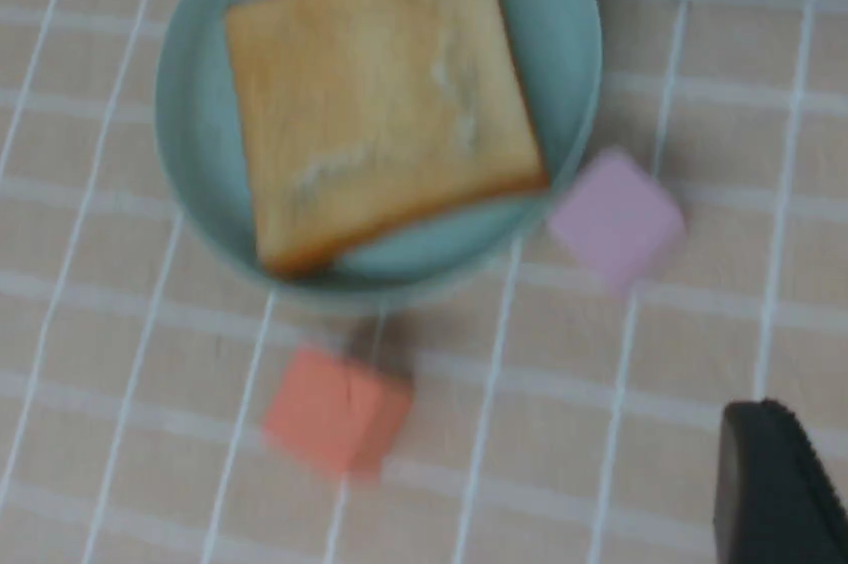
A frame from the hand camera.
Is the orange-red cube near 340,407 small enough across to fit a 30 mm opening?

no

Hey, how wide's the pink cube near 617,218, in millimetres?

Best guess: 39 mm.

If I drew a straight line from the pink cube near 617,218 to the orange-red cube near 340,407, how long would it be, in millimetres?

Around 117 mm.

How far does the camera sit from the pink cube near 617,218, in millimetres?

Estimated at 317 mm.

